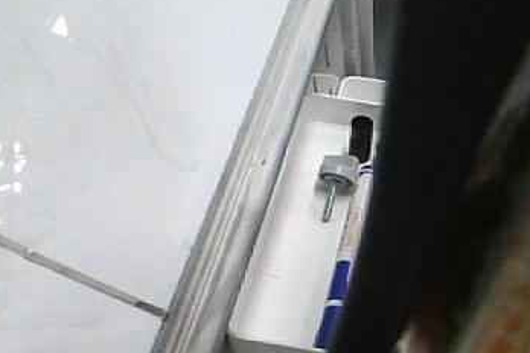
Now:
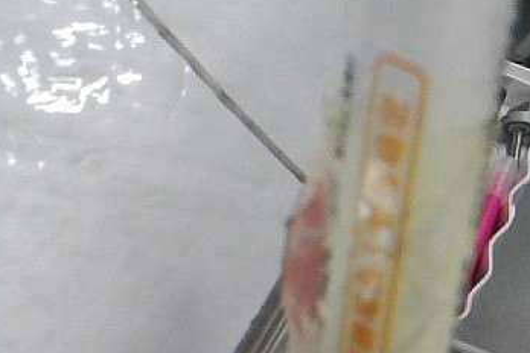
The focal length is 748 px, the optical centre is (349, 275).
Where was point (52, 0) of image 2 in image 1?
out of view
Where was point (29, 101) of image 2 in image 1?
out of view
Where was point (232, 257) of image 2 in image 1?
out of view
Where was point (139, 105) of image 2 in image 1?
out of view
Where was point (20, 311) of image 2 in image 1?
out of view
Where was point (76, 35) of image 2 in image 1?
out of view
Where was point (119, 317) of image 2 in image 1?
out of view
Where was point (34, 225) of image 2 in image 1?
out of view
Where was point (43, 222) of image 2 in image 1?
out of view
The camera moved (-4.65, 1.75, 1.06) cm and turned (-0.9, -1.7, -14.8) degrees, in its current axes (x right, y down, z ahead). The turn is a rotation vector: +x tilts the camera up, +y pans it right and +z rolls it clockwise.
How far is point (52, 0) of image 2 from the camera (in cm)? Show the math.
Match in image 1: out of view, so can't triangulate
Depth by eye: about 17.9 cm
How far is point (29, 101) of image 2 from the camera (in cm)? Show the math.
Match in image 1: out of view, so can't triangulate
Depth by eye: about 17.1 cm
